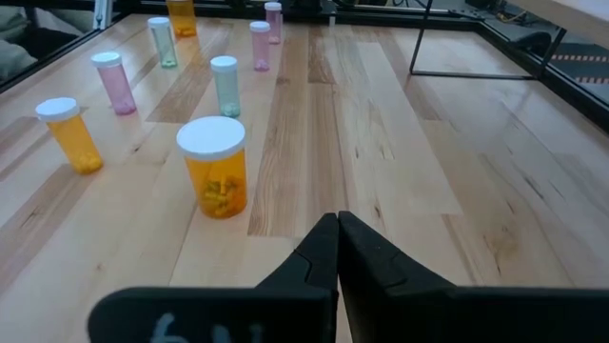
[request] Relative to the small orange bottle at (210, 138), does the small pink bottle at (107, 61) belong to the foreground or the background of the shot?
[reply] the background
[request] Which edge of the photo, right or left, is the small greenish bottle at (159, 25) farther from?
[reply] right
[request] If the photo were read like a map with north at the top, which of the small orange bottle at (210, 138) or the small greenish bottle at (159, 25) would be further north?
[reply] the small greenish bottle
[request] If I tell someone standing where the camera is to look left of the small pink bottle at (107, 61) to find the small orange bottle at (210, 138), is that correct advice?
[reply] no
[request] Sweeping a sheet leftward across the whole view, which ends up covered last: the small orange bottle at (210, 138) or the small pink bottle at (107, 61)?
[reply] the small pink bottle
[request] Between the small greenish bottle at (159, 25) and the image centre, which has the smaller pixel x-coordinate, the centre or the object?
[reply] the object
